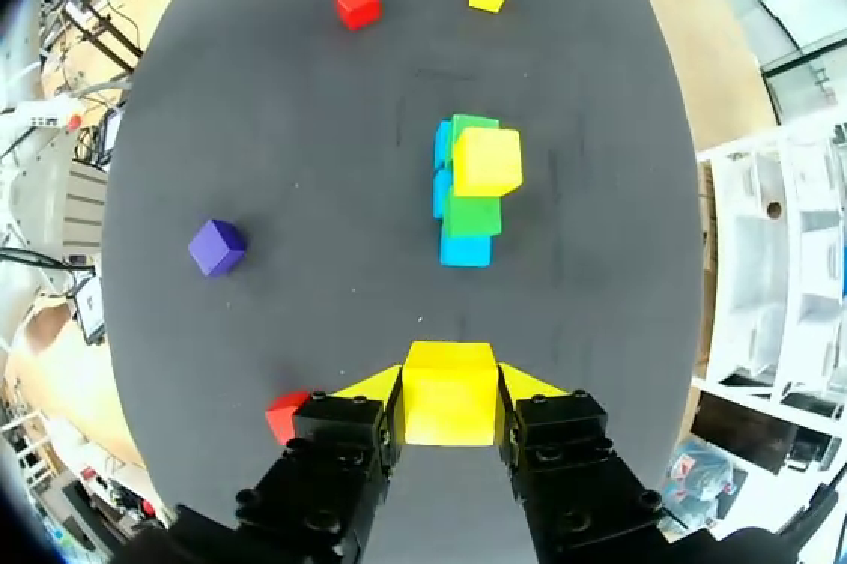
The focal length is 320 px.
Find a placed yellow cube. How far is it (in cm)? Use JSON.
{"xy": [486, 155], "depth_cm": 15.0}
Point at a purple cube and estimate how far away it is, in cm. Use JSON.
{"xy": [218, 245], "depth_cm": 17.5}
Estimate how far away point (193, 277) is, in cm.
19.6
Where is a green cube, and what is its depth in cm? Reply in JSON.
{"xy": [470, 215], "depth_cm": 17.7}
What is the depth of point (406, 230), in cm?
23.0
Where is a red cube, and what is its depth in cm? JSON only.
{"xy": [355, 2], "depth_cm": 19.5}
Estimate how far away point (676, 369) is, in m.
0.28
